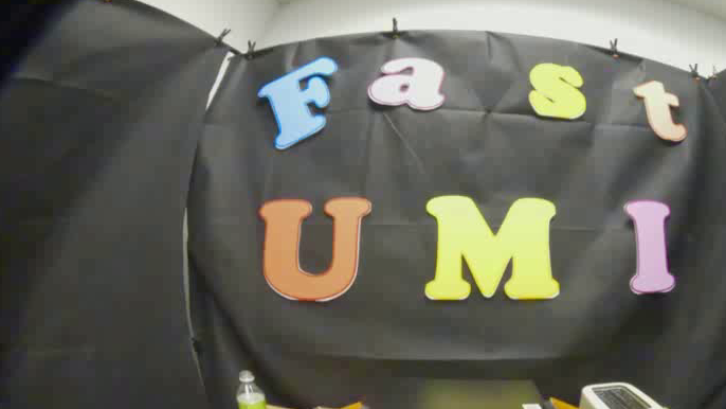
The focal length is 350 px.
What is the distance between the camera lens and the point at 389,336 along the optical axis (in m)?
0.783

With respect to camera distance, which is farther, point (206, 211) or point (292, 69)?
point (292, 69)

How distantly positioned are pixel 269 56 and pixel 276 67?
0.103m

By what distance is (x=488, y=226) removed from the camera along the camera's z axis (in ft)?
2.839

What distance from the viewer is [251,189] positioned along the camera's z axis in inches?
40.78

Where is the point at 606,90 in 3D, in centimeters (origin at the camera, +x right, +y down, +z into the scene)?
(79.2, -52.8, 95.3)

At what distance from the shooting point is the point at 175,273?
88.9 cm

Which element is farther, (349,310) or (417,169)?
(417,169)

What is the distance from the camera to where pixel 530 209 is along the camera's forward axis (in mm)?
861

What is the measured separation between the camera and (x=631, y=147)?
0.845m

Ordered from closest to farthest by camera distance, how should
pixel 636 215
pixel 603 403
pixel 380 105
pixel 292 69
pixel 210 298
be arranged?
pixel 603 403 → pixel 636 215 → pixel 210 298 → pixel 380 105 → pixel 292 69

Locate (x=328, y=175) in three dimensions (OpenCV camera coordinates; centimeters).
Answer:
(-10.2, -9.9, 100.9)

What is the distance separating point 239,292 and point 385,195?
50.5 centimetres

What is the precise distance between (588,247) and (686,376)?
576mm

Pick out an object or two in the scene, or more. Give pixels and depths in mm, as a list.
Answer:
- green-labelled bottle (253,408): 545 mm
- white toaster (621,406): 367 mm

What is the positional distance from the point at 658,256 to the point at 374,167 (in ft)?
2.825

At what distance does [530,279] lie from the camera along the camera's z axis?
2.532ft

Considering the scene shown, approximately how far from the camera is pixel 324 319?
0.832m
